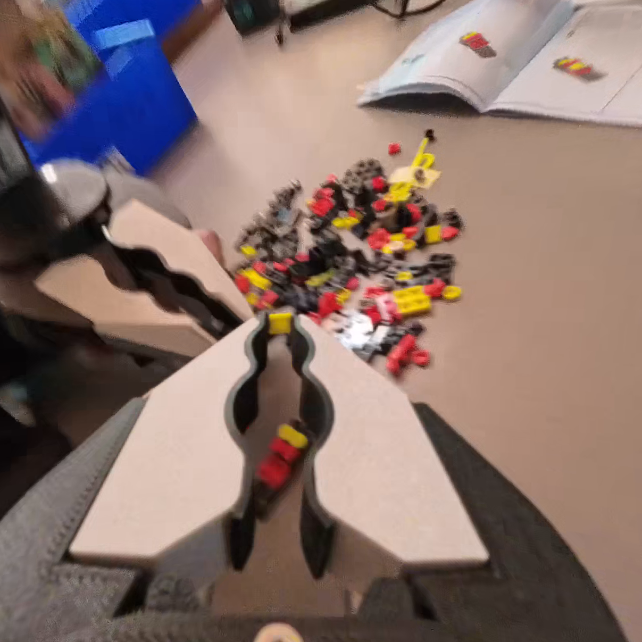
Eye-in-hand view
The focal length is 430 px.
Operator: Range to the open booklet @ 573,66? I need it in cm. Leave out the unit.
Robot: 30.7
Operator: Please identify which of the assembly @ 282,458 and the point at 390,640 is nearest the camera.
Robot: point at 390,640
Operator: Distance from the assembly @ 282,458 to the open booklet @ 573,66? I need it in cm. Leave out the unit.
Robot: 30.7
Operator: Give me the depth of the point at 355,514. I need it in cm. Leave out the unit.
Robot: 6.8
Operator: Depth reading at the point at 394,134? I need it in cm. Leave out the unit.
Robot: 35.6
